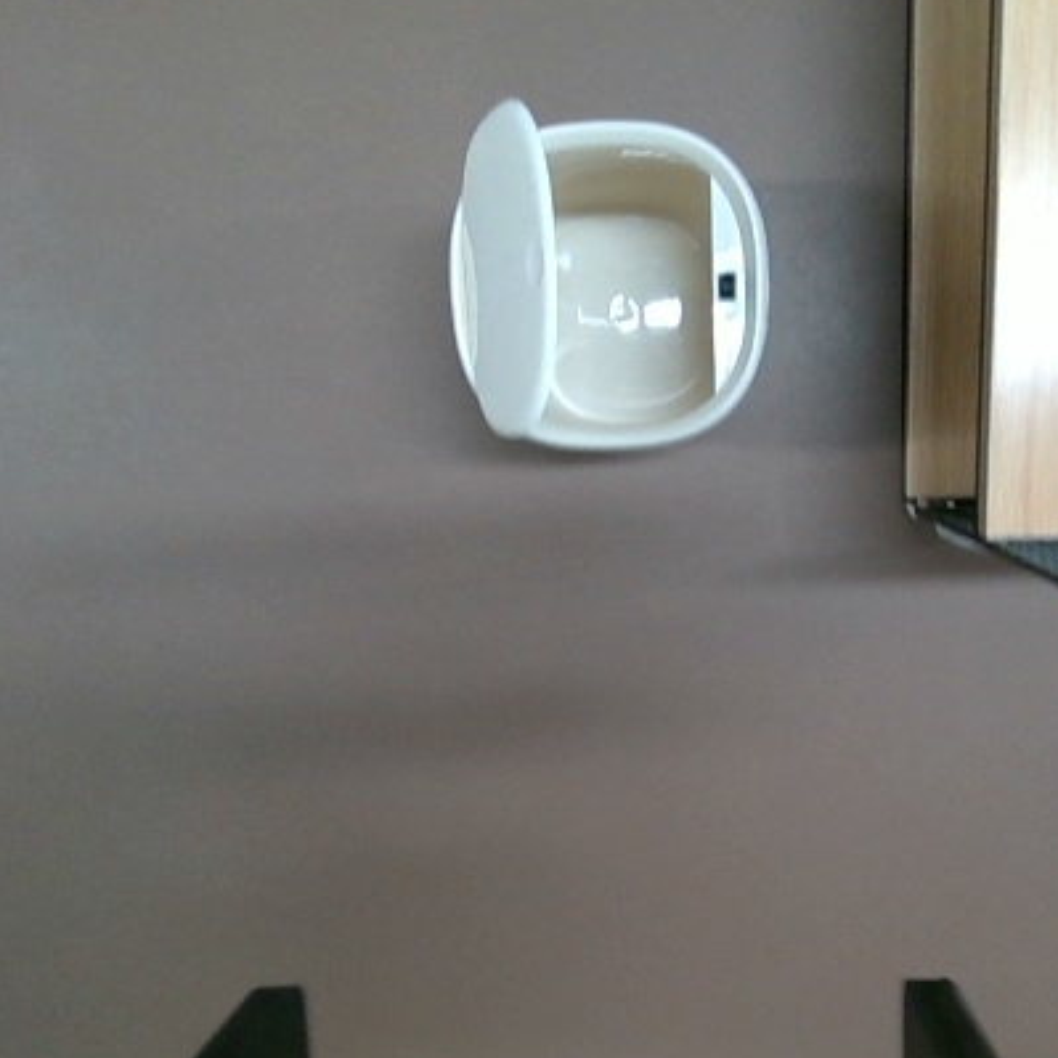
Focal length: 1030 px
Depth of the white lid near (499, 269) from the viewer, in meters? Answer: 0.418 meters
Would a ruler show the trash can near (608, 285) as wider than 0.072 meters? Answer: yes
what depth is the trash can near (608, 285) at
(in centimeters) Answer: 54.9 centimeters
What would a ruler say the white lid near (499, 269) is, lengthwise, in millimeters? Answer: 128 millimeters
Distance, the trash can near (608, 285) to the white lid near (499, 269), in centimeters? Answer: 14.0 centimeters
